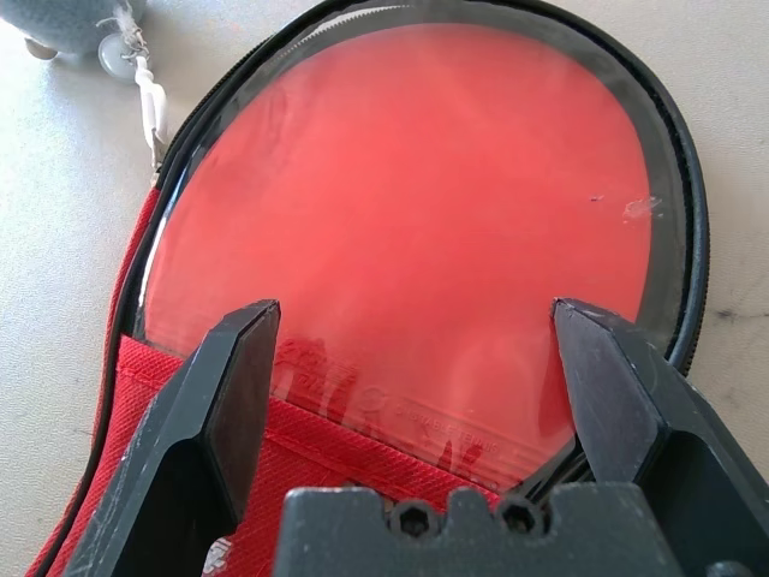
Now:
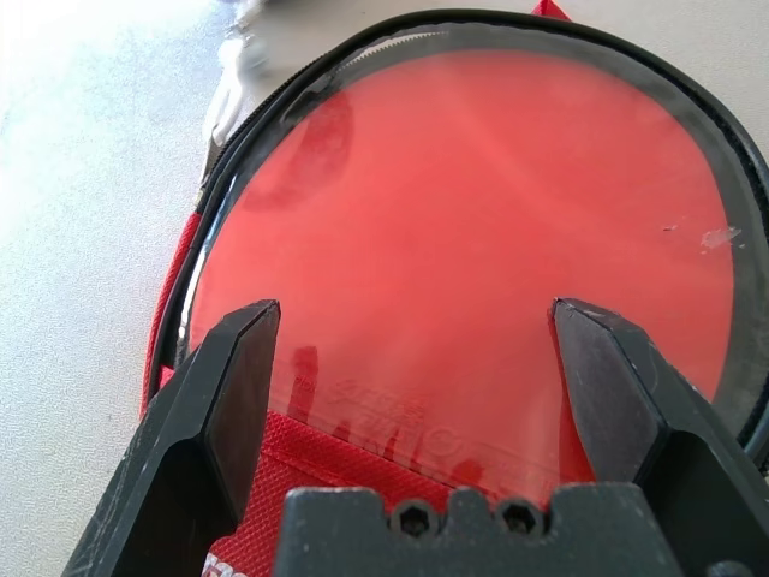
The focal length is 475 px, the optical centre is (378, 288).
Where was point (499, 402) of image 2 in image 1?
[427, 360]
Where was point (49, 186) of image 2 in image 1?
[21, 164]
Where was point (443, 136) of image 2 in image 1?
[389, 109]
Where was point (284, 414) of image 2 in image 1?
hidden
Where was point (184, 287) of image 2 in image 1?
[142, 261]
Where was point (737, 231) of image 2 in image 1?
[657, 201]
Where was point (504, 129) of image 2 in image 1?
[446, 101]
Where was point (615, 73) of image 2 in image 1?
[557, 44]
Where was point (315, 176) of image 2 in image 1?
[265, 149]
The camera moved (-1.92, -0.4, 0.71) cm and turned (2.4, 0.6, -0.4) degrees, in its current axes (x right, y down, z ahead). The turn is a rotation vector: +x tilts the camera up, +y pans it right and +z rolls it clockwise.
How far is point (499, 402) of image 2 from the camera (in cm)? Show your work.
Match in image 1: (427, 360)
Lens distortion: small
Corrected for the turn = (427, 360) rotated by (-2.4, -0.6, 0.4) degrees = (422, 381)
Parallax in x = 422 - 499 = -77 px
Pixels from centre = 422 - 378 = 44 px
Depth = (focal length * move right - pixels from centre * move ahead) / parallax = (475 * (-1.92) - 44 * 0.71) / (-77) = (-912 - 31.24) / (-77) = -943.24 / (-77) = 12.2 cm
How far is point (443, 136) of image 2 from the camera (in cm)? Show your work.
Match in image 1: (389, 109)
Lens distortion: small
Corrected for the turn = (389, 109) rotated by (-2.4, -0.6, 0.4) degrees = (385, 131)
Parallax in x = 385 - 443 = -58 px
Pixels from centre = 385 - 378 = 7 px
Depth = (focal length * move right - pixels from centre * move ahead) / parallax = (475 * (-1.92) - 7 * 0.71) / (-58) = (-912 - 4.97) / (-58) = -916.97 / (-58) = 15.8 cm
